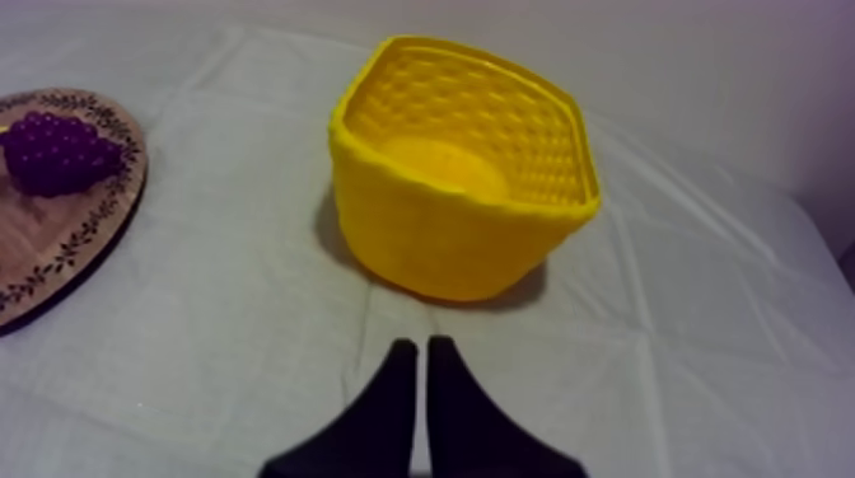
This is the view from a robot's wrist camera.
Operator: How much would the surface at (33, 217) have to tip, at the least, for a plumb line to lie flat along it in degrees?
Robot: 89°
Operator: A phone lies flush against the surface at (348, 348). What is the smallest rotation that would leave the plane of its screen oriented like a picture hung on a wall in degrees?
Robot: 90°
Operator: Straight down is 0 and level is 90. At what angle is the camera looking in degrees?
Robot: 46°
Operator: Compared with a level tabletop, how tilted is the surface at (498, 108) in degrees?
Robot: 81°
